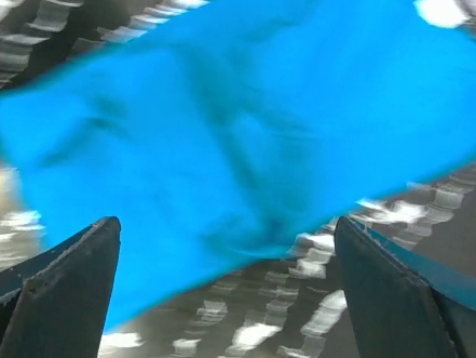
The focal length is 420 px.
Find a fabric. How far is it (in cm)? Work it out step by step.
Location: (295, 97)
Edge pixels: (46, 225), (420, 18)
Size in the image = √((420 - 46)² + (225 - 18)²) = 427 px
Physical size ≈ 33.5 cm
Depth = focal length × physical size / size in the image = 420 × 33.5 / 427 = 33.0 cm
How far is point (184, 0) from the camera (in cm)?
33.9
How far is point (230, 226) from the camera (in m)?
0.30
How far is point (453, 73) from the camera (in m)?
0.35
